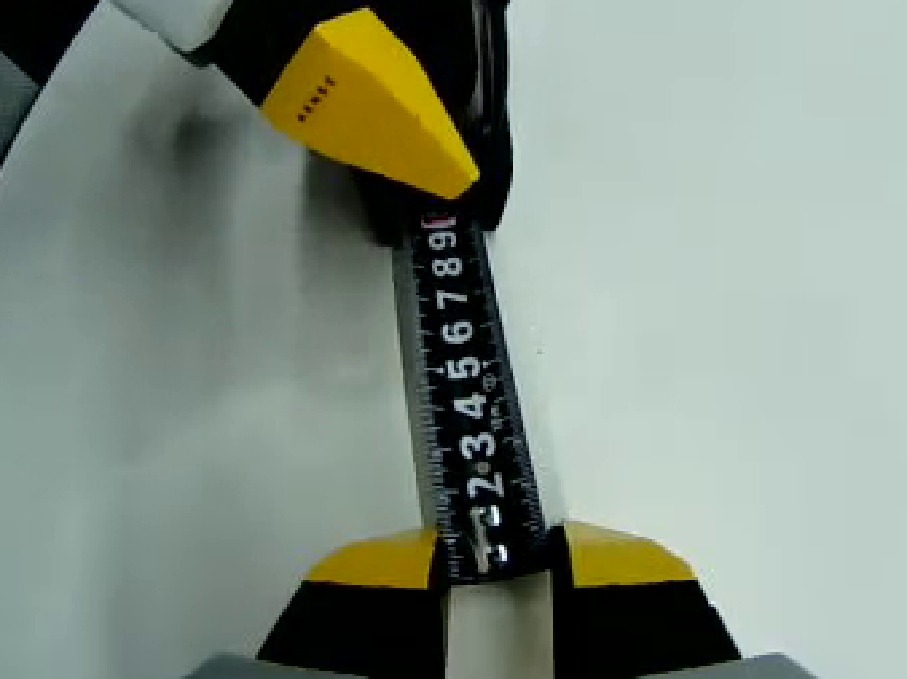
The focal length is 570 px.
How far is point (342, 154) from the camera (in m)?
0.12
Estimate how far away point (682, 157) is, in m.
0.19
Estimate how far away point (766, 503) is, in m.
0.12
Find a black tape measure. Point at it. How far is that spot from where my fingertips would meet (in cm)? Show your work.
Where the fingertips would meet: at (496, 522), depth: about 12.5 cm
Black tape measure: at (468, 422), depth: about 12.2 cm
Forward = object depth - fingertip depth = 12.2 - 12.5 = -0.3 cm
Right of the fingertips: about -0.6 cm
Down from the fingertips: about -2.6 cm
Straight-line distance = sqrt(forward^2 + right^2 + down^2) = sqrt((-0.3)^2 + (-0.6)^2 + (-2.6)^2) = 2.7 cm
